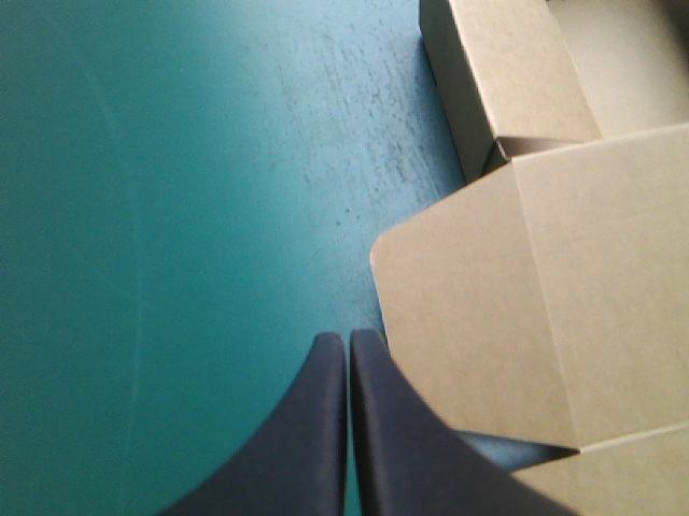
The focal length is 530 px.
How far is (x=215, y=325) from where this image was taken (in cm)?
40.5

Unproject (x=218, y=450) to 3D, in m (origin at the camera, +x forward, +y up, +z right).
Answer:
(0.372, -0.153, -0.085)

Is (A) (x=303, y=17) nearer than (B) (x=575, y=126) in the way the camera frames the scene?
No

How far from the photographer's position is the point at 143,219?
1.463ft

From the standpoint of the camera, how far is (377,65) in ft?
1.575

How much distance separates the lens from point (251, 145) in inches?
18.19

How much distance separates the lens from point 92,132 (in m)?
0.485

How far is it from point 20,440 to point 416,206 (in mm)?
340

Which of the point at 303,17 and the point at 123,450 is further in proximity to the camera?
the point at 303,17

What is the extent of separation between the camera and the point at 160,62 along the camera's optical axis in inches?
19.96

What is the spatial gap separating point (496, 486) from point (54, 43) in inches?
23.44

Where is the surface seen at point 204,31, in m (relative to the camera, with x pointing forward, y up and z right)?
(0.516, 0.193, -0.131)

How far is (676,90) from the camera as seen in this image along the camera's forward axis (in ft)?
1.433

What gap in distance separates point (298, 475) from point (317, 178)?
0.384 metres

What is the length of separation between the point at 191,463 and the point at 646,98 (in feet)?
1.470

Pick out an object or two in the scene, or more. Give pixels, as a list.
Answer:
- box (559, 280)

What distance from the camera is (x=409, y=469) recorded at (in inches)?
2.65
